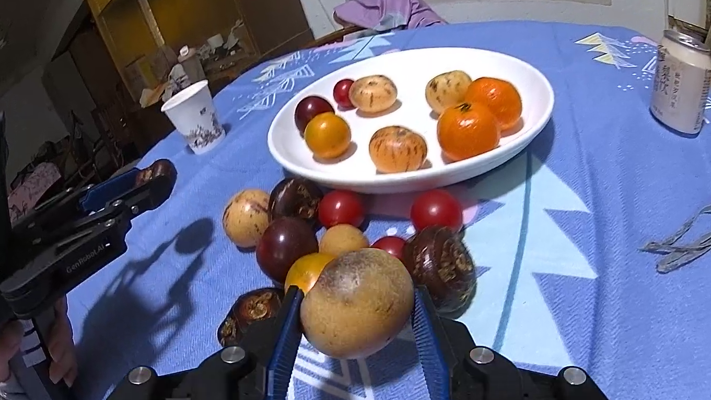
The estimated width of the tan round fruit seen at (361, 300) is 3.3cm.
Between the white oval plate seen at (410, 69) and the tan round fruit seen at (361, 300), the object deeper in the scene is the white oval plate.
